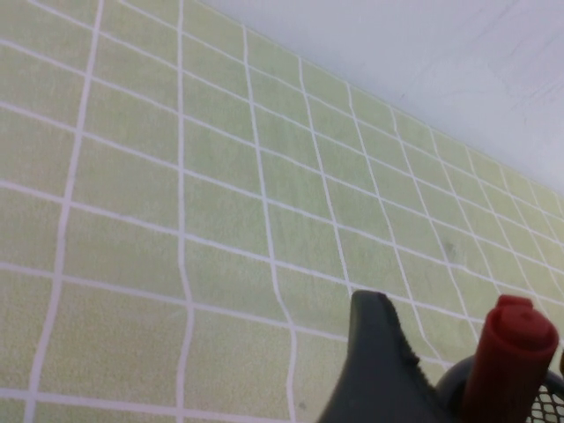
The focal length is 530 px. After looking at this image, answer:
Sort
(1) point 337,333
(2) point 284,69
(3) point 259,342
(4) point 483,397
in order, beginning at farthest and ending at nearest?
1. (2) point 284,69
2. (1) point 337,333
3. (3) point 259,342
4. (4) point 483,397

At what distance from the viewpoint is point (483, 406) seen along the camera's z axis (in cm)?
9.5

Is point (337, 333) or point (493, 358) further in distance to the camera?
point (337, 333)

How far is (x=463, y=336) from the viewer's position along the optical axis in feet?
1.01

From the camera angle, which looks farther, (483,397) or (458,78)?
(458,78)

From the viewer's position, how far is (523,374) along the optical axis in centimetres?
8.8

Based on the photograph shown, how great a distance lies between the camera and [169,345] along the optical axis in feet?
0.64

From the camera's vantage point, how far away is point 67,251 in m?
0.20

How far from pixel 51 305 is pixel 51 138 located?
78mm

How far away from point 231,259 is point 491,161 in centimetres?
35.8

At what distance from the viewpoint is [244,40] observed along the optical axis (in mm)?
370

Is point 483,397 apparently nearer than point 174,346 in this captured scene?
Yes

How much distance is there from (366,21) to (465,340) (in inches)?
9.54

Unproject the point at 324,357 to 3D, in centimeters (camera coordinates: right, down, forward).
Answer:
(2.1, 6.1, 23.6)

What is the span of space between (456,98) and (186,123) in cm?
28.4

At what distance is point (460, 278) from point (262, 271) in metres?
0.16

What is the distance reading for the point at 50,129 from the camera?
0.744 ft

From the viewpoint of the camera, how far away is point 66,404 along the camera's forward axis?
0.16 meters

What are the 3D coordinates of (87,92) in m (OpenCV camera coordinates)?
(-0.089, -0.059, 0.253)

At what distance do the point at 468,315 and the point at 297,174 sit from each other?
135 mm

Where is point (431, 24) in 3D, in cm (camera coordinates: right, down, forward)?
(11.8, -15.0, 41.2)

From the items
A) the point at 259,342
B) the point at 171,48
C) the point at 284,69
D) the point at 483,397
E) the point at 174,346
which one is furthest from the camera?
the point at 284,69

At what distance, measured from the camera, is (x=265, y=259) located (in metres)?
0.25
